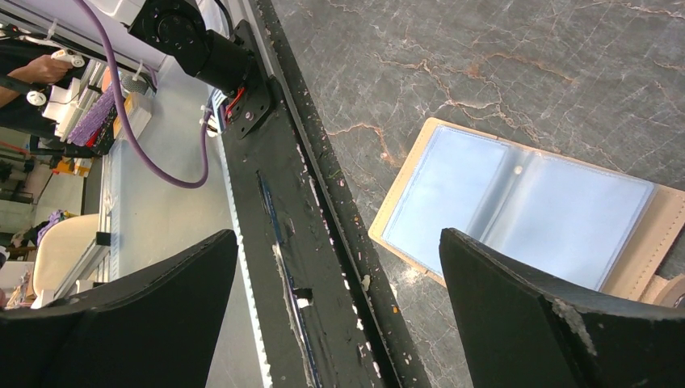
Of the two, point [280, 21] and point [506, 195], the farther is point [280, 21].
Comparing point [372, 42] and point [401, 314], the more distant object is point [372, 42].
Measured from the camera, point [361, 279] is 0.290 m away.
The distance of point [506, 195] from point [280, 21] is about 0.379 m.
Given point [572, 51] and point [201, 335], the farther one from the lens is point [572, 51].
